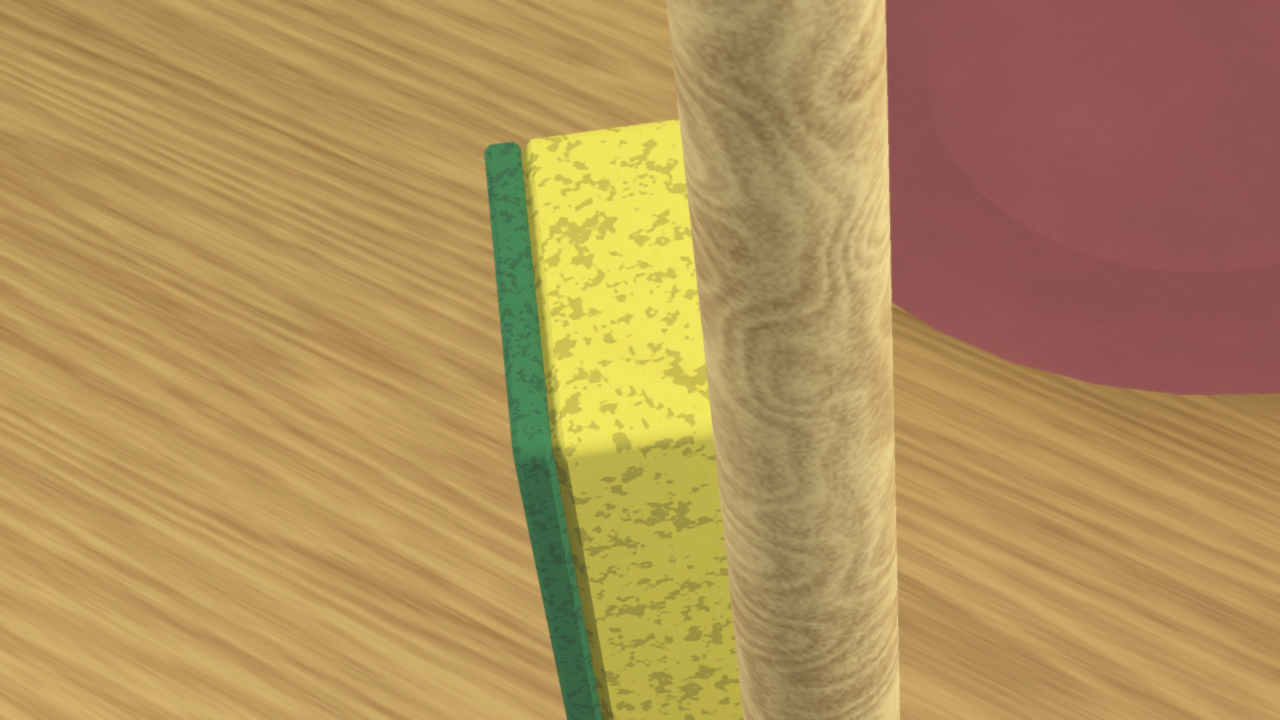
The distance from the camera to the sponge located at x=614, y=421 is 417 mm.
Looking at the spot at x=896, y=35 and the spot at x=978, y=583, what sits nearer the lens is the spot at x=978, y=583.
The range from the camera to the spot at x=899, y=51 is 782 mm.
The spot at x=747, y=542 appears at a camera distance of 286 mm.
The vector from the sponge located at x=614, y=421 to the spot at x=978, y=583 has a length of 279 mm.
